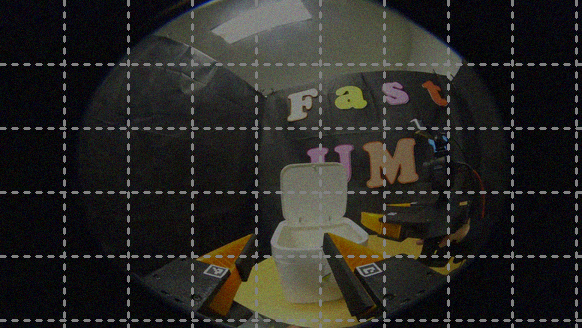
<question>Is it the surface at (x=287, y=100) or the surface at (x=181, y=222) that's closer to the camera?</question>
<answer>The surface at (x=181, y=222)</answer>
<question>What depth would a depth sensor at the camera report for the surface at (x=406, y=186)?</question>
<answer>Approx. 0.654 m</answer>
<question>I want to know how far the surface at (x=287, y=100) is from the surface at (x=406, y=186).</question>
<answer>Approx. 1.135 m</answer>
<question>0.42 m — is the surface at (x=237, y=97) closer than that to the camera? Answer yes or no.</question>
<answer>No</answer>
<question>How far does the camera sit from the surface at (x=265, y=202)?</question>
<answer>Approx. 1.029 m</answer>
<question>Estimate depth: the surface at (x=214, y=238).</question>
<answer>Approx. 0.573 m</answer>
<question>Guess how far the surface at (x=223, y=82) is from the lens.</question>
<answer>Approx. 0.675 m</answer>
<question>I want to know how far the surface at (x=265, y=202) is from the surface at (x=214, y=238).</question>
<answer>Approx. 0.512 m</answer>
